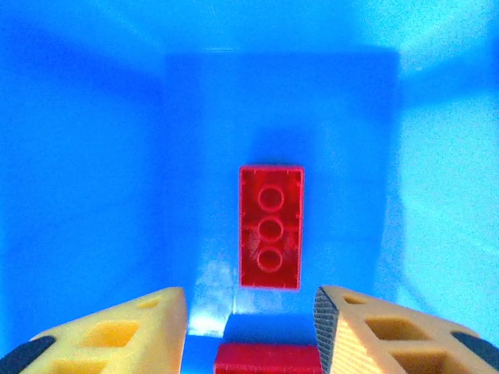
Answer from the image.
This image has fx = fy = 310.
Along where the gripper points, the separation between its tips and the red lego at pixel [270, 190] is 7 centimetres.
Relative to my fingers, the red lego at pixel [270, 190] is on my right.
